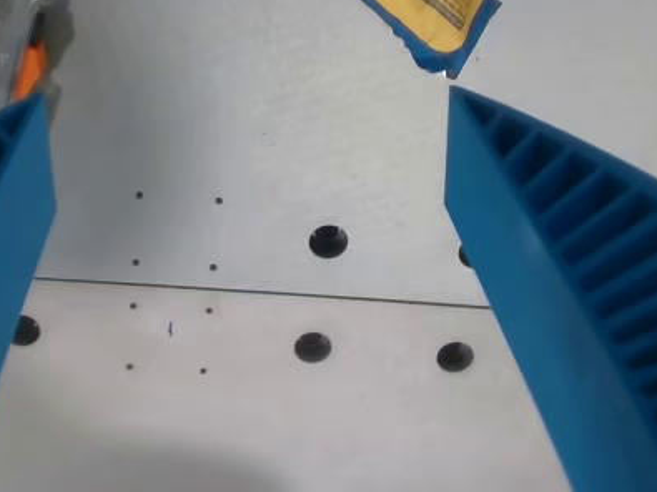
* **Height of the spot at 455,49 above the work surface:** 1.1 inches.
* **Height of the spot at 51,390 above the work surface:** 0.0 inches.
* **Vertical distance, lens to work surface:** 15.7 inches.
